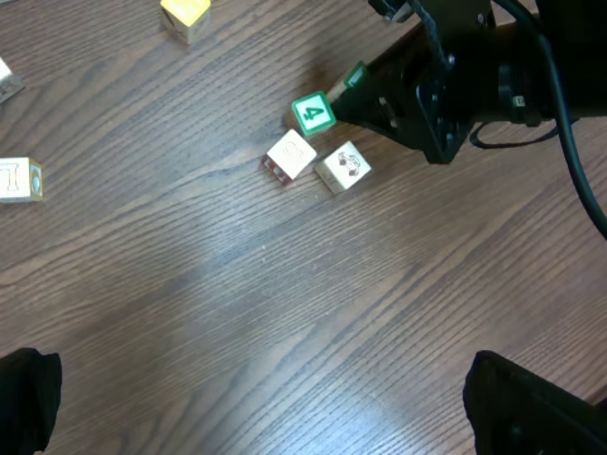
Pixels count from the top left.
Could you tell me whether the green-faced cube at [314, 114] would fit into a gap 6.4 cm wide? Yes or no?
yes

